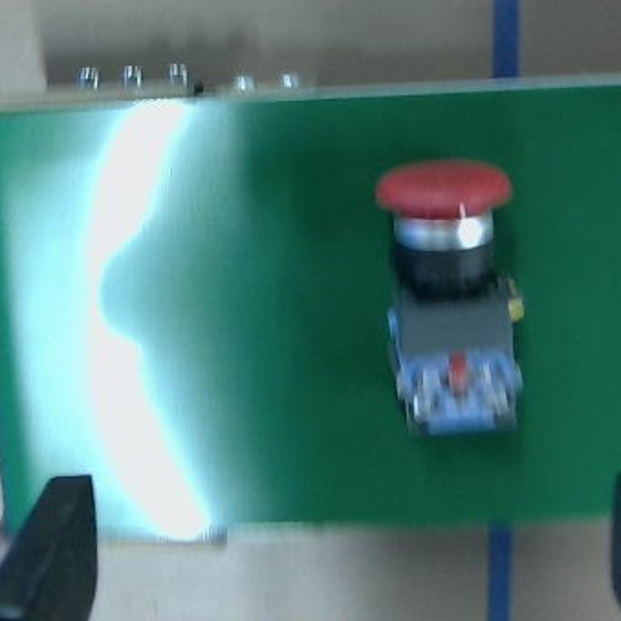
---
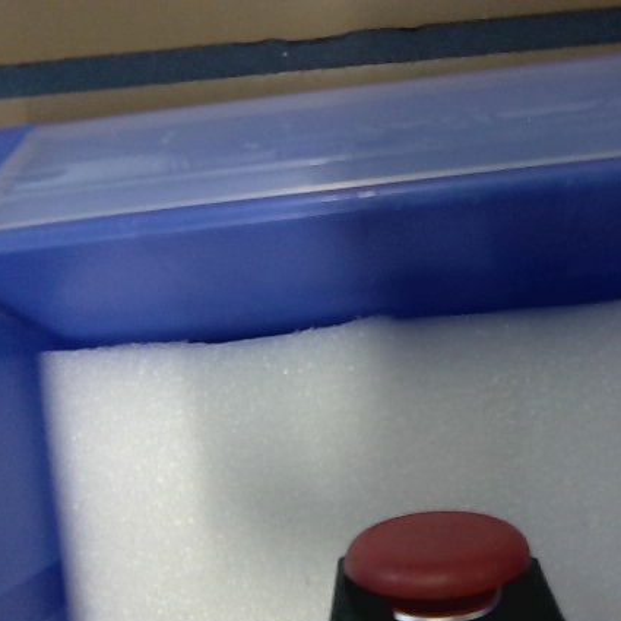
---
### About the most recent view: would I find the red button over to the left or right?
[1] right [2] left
[1]

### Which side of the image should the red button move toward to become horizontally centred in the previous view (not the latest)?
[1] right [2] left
[2]

